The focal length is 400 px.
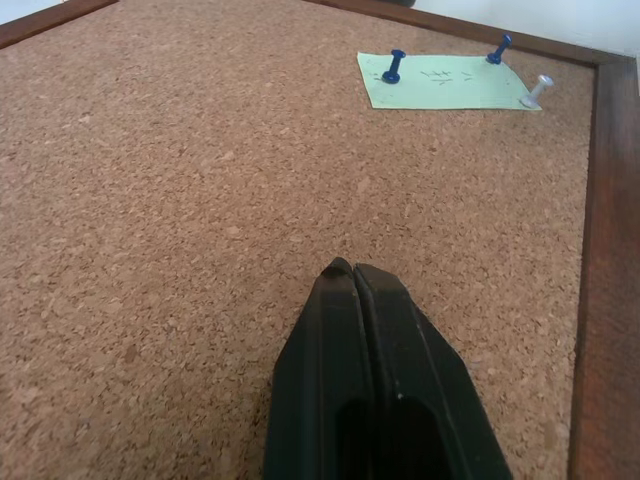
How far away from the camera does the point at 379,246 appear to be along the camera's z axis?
0.376 feet

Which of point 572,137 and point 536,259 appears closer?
point 536,259

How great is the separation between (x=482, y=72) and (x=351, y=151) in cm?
9.3

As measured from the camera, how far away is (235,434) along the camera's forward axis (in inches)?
3.20

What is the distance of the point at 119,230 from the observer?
114 millimetres

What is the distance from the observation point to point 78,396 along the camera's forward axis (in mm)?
85

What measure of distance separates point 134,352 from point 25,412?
0.023 metres

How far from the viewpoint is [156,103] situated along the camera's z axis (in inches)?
6.23

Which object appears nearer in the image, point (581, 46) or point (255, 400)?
point (255, 400)

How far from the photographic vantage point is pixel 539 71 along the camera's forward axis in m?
0.191

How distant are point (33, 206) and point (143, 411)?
0.078 meters

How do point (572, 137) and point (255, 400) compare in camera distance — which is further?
point (572, 137)

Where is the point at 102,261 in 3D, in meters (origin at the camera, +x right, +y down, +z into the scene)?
(-0.060, 0.005, 0.107)

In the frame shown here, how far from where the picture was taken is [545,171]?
0.141 m

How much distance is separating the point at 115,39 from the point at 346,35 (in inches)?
4.62

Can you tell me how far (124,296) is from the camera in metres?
0.101

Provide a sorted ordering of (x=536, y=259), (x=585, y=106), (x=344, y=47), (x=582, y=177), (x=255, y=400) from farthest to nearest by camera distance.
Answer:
(x=344, y=47)
(x=585, y=106)
(x=582, y=177)
(x=536, y=259)
(x=255, y=400)

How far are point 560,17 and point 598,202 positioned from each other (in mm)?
167

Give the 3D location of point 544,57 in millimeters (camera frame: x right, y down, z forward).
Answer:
(116, -96, 201)

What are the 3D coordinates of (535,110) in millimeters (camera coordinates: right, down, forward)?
(93, -57, 167)

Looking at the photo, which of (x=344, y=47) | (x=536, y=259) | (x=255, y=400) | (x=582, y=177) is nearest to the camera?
(x=255, y=400)

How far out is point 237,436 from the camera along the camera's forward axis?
0.081m

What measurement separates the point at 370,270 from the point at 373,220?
2.8 centimetres
